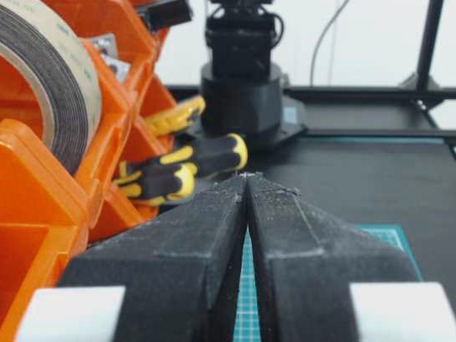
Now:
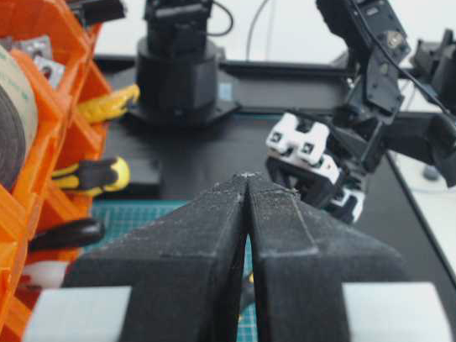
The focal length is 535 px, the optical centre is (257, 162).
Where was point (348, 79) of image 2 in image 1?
[419, 101]
